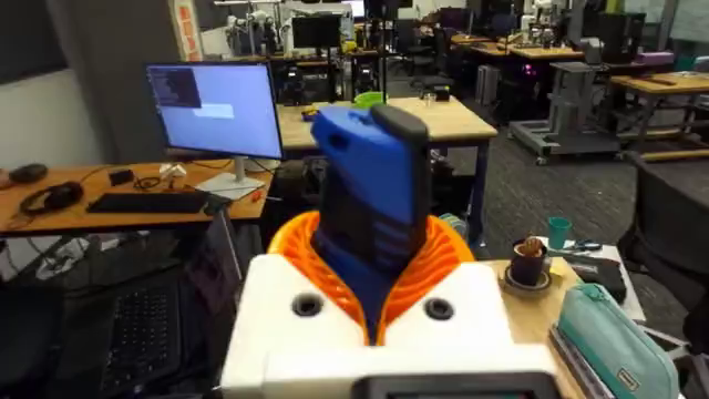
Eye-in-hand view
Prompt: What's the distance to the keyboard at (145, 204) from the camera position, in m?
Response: ~1.606 metres

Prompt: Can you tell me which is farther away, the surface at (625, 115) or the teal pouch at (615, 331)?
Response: the surface at (625, 115)

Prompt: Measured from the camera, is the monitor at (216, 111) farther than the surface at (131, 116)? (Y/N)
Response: N

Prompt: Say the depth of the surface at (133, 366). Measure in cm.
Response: ~76.0 centimetres

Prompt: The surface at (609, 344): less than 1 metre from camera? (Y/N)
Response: Y

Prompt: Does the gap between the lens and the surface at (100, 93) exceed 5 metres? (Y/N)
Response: N

